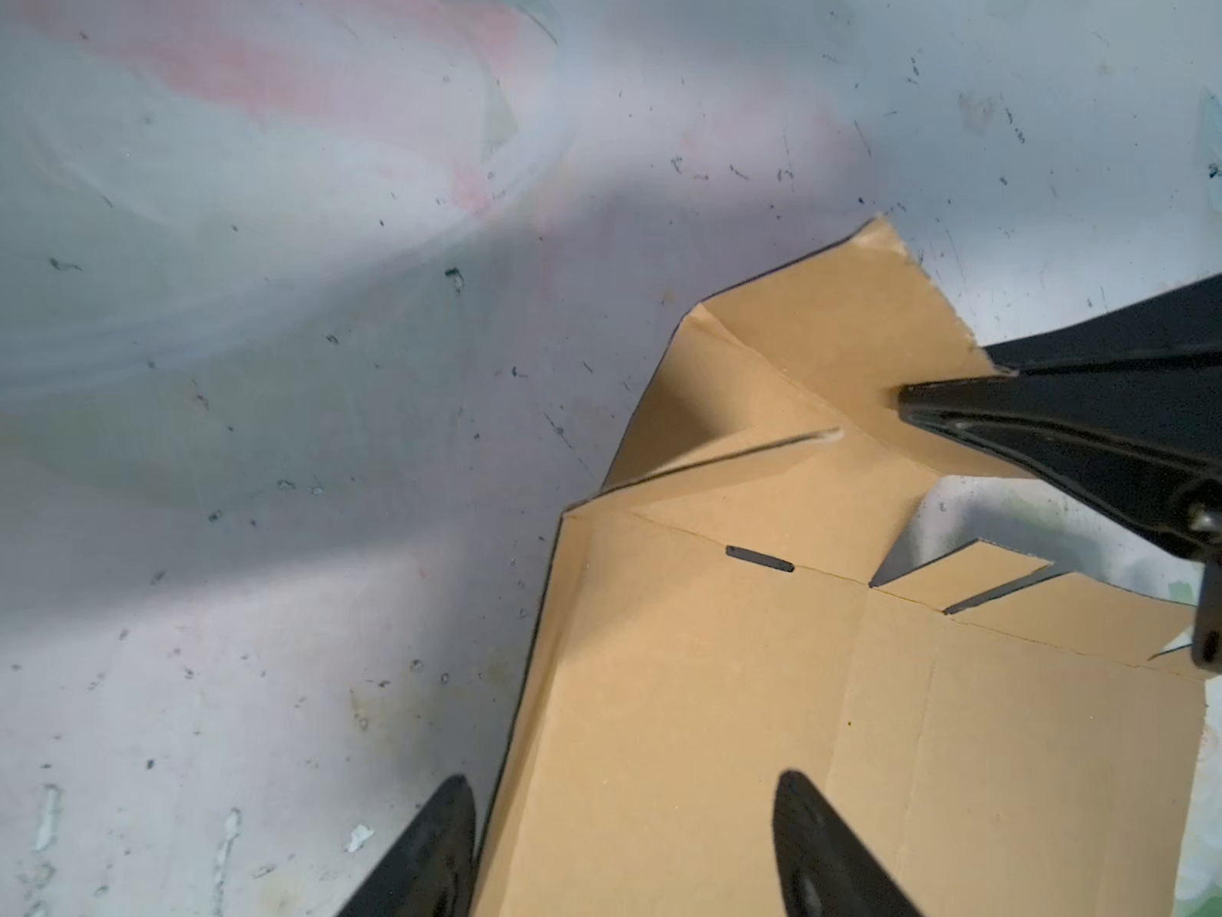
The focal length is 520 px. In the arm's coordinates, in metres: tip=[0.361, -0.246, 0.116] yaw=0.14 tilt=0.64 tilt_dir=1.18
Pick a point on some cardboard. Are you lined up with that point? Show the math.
Cardboard: at (992, 731)
Where the gripper would land if lowered vertically: (513, 666)
Gap right in the picture ≈ 0.222 m
Gap up in the picture ≈ -0.042 m
Picture right, in the arm's axes = (cos(yaw), sin(yaw)) = (cos(0.14), sin(0.14)) = (0.990, 0.140)
Picture up, in the arm's axes = (-sin(yaw), cos(yaw)) = (-0.140, 0.990)
Move = gap right * picture right + gap up * picture up = 0.222 * (0.990, 0.140) + (-0.042) * (-0.140, 0.990) = (0.226, -0.010) m
Target = tip + move = (0.361, -0.246) + (0.226, -0.010) = (0.587, -0.256) m
Length of the move = sqrt(0.226^2 + (-0.010)^2) = 0.226 m
Lined up (within 0.02 m)? 0.226 >= 0.02, so no
